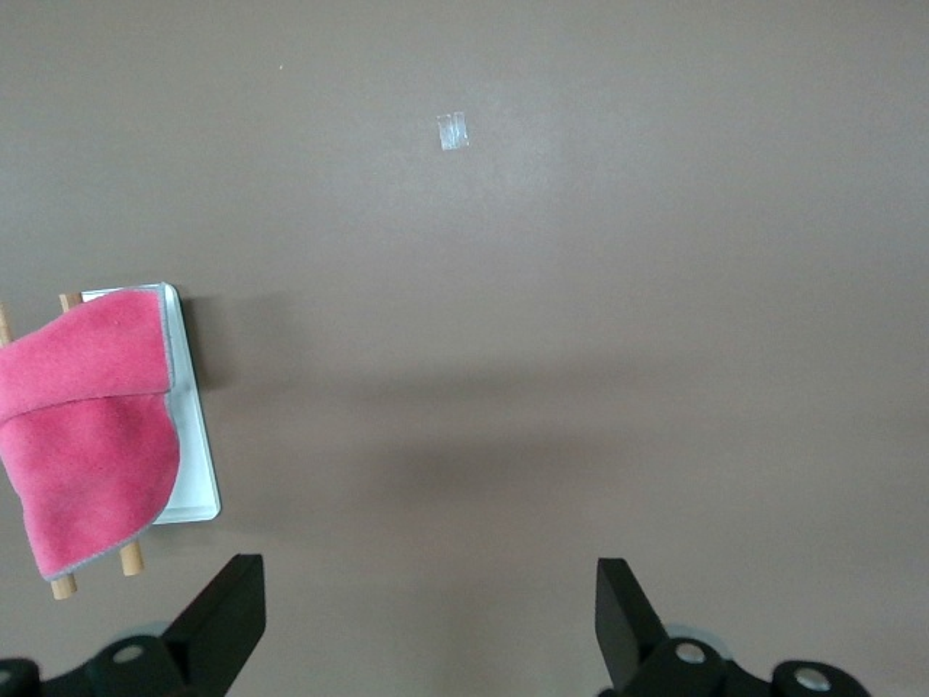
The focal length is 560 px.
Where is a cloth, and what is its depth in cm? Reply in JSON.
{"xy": [89, 436], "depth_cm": 44.0}
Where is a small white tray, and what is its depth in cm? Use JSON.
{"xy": [195, 497], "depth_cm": 57.4}
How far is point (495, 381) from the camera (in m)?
0.548
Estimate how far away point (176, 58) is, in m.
0.499
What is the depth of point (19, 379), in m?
0.404
